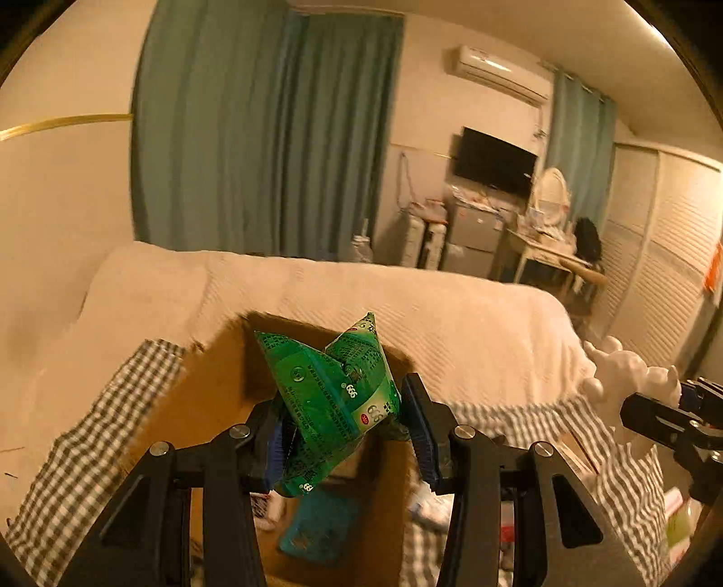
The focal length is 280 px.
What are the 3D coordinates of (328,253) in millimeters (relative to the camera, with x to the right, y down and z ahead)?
(-191, -480, 2422)

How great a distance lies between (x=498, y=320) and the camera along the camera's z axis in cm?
56.1

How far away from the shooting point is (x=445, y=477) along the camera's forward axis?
0.204 feet

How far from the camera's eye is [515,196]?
75.66 inches

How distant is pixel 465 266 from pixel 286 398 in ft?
6.762

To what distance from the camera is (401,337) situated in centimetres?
49.2

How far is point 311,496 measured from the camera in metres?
0.278

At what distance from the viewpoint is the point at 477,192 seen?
196.4cm

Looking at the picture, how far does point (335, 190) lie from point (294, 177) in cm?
36.1

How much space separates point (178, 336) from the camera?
433mm

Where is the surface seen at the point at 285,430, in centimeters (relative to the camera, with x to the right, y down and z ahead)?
(-2.3, 4.2, 8.9)

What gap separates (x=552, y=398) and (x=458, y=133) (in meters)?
2.095

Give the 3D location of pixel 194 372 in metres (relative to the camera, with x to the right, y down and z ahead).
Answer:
(-0.160, 0.066, 0.250)

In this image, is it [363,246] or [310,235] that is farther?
[310,235]

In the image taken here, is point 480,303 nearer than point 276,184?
Yes

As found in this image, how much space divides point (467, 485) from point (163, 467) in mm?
81

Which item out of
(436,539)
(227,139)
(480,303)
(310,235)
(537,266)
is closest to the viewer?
(436,539)

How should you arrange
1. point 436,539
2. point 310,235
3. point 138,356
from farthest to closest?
1. point 310,235
2. point 138,356
3. point 436,539

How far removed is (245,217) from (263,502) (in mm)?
1853

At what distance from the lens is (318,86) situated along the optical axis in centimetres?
169.3

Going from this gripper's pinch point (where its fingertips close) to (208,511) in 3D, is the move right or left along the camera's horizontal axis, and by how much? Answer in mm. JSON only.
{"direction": "left", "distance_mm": 32}

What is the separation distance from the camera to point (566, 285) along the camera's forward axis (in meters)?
1.392

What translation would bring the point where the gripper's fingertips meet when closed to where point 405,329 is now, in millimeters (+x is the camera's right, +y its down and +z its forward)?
(101, 3, 374)

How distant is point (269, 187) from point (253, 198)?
0.270 metres

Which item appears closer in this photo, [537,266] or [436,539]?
[436,539]

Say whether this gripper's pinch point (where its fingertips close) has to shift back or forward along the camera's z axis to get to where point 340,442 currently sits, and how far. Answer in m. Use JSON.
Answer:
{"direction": "back", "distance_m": 0.040}

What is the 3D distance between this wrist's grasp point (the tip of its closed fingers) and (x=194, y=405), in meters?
0.218
